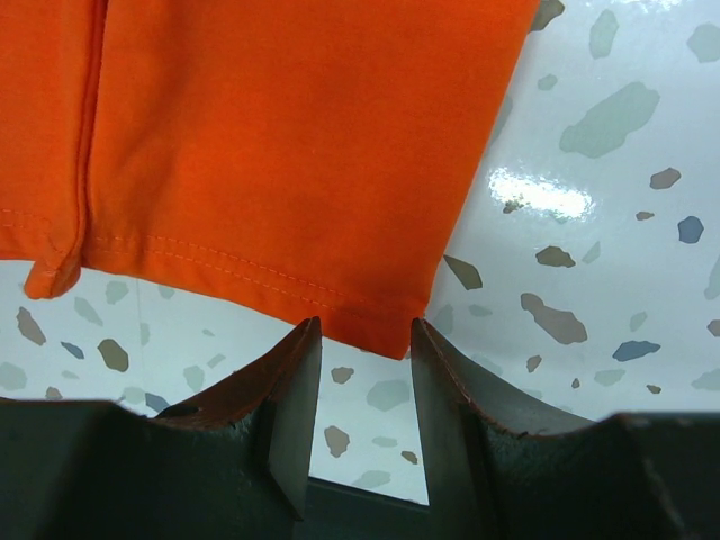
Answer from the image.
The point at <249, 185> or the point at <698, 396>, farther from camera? the point at <698, 396>
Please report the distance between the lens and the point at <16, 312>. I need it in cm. ~19.9cm
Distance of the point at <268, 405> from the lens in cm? ~7.7cm
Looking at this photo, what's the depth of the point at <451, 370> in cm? ~9.7cm
